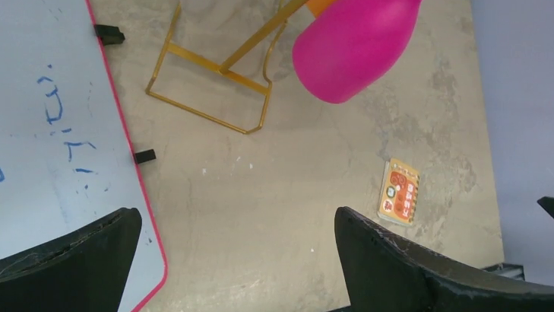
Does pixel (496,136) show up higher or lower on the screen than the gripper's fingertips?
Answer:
Higher
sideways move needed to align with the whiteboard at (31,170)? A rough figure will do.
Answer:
Left: 160 mm
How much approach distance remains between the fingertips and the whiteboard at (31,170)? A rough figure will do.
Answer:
78 mm
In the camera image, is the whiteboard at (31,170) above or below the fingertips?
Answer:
Above
